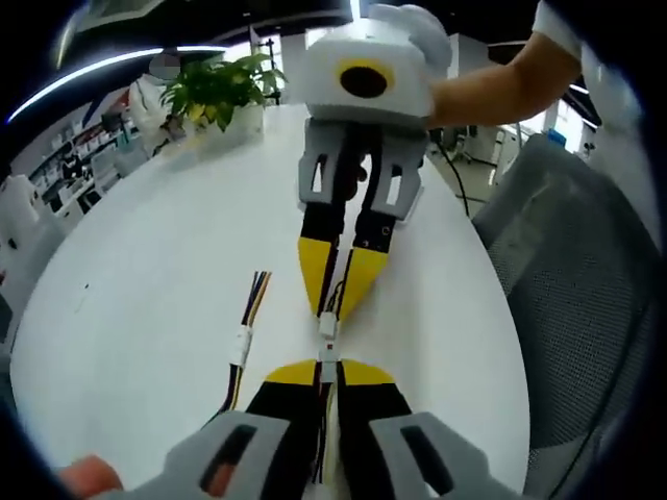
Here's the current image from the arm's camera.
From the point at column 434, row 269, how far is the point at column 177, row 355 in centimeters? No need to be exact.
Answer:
~26 centimeters
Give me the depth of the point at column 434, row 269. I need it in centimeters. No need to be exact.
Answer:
~21 centimeters
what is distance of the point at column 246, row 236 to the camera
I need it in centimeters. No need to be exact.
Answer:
~25 centimeters
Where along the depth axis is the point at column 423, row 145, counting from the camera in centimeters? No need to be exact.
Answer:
~12 centimeters
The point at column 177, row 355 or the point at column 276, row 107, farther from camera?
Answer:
the point at column 276, row 107
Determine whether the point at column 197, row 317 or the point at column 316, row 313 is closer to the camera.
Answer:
the point at column 316, row 313
